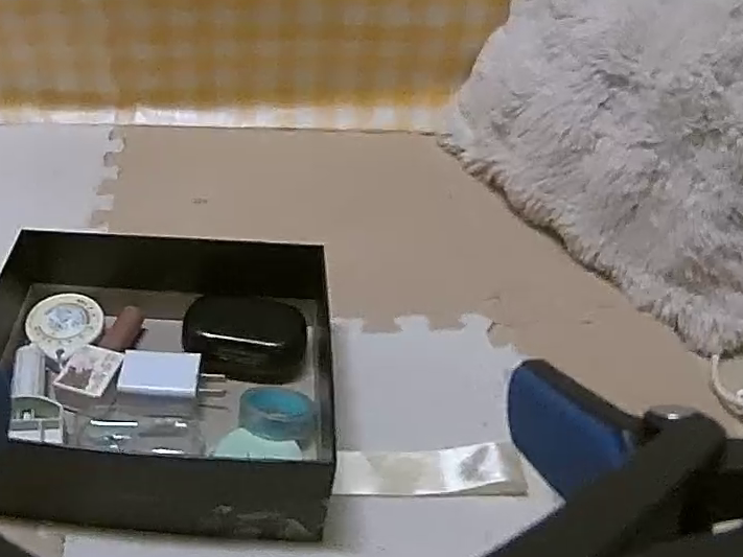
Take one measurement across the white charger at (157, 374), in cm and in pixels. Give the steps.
Physical size ≈ 4.8 cm
Opposite edges: (120, 373), (199, 376)
Size in pixels = sqrt((199 - 120)^2 + (376 - 373)^2) = 79 px
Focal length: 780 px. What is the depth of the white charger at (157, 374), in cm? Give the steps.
Distance = focal length * physical size / size in pixels = 780 * 4.8 / 79 = 47.4 cm
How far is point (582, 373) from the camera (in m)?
0.49
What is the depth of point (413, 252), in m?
0.61
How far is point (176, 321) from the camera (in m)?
0.52
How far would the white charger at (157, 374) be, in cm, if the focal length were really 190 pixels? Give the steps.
Distance = focal length * physical size / size in pixels = 190 * 4.8 / 79 = 11.5 cm
